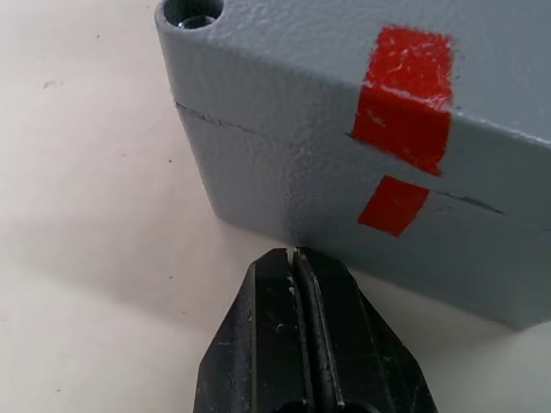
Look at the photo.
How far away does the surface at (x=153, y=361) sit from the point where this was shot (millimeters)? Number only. 93
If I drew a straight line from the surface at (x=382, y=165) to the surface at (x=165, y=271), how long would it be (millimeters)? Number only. 60
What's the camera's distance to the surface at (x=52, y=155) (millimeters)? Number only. 116
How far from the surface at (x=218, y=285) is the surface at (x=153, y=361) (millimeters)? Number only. 21
